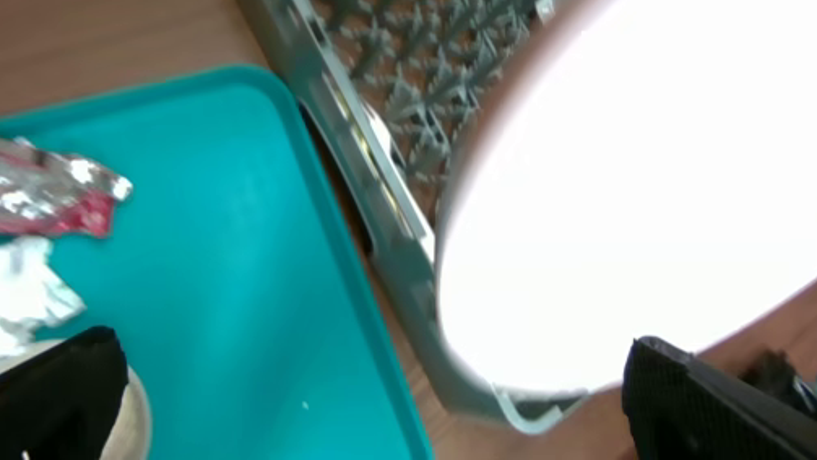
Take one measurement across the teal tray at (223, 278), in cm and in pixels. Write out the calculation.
Physical size ≈ 24.6 cm
Edges: (39, 336), (354, 250)
Apparent size = sqrt((354 - 39)^2 + (336 - 250)^2) = 327 px
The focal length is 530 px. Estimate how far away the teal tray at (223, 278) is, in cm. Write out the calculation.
Depth = focal length * physical size / apparent size = 530 * 24.6 / 327 = 39.9 cm
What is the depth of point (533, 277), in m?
0.173
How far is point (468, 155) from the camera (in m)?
0.115
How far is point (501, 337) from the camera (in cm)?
16.8
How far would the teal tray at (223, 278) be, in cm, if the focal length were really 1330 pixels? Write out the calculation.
Depth = focal length * physical size / apparent size = 1330 * 24.6 / 327 = 100.1 cm
